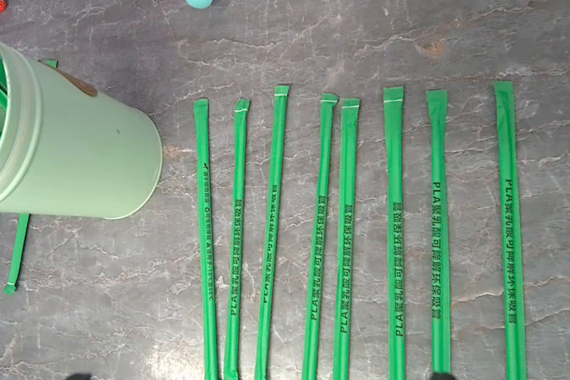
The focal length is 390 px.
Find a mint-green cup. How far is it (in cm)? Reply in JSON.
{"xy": [74, 159], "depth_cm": 27.1}
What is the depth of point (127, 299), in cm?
36.1
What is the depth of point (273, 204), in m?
0.323
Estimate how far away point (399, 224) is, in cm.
28.9
